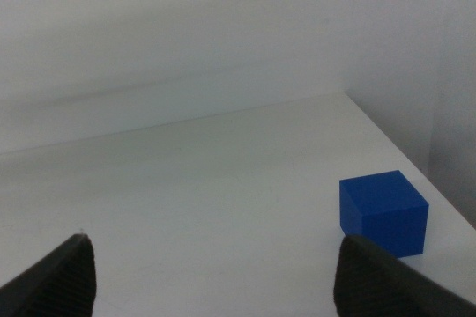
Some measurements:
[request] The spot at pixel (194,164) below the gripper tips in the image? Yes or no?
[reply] No.
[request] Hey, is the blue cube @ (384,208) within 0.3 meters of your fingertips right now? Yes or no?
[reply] Yes.
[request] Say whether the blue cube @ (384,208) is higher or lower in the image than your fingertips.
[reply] Higher.
